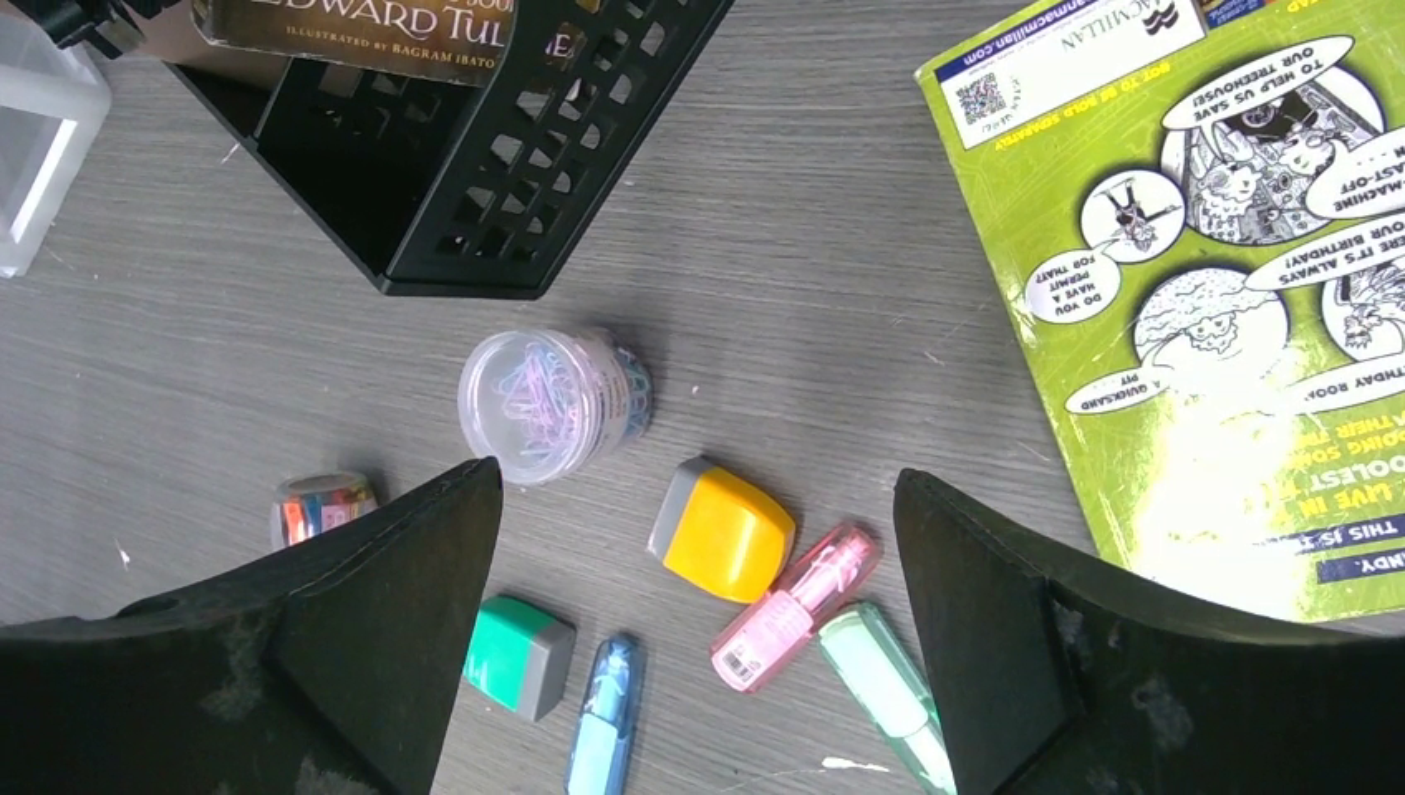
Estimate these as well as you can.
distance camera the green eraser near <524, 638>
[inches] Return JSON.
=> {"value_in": 13}
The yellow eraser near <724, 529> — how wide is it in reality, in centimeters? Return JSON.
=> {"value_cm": 5}
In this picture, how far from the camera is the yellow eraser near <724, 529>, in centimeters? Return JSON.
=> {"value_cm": 27}
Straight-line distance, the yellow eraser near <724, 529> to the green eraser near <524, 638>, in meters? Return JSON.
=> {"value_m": 0.12}
